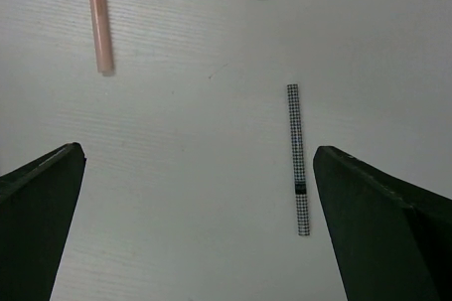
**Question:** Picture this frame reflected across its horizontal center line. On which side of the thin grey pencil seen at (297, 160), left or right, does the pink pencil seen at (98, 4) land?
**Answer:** Left

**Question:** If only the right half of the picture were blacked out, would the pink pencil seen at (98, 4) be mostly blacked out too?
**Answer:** No

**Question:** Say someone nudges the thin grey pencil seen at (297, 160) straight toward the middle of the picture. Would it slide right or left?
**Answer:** Left

